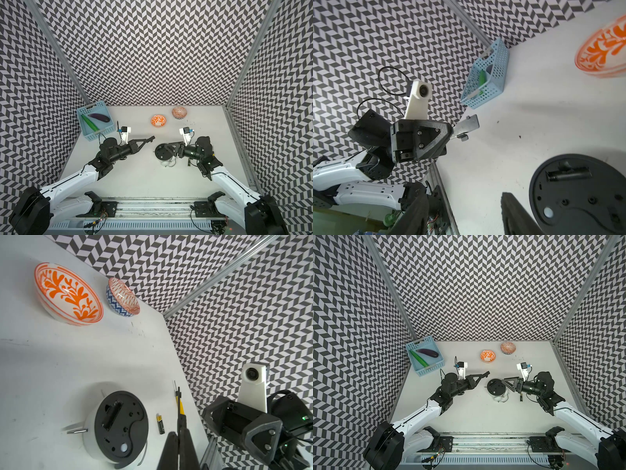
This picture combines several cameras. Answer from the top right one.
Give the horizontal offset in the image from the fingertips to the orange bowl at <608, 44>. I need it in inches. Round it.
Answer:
Right 11 inches.
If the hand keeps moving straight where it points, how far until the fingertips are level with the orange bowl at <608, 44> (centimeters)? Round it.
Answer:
21 centimeters.
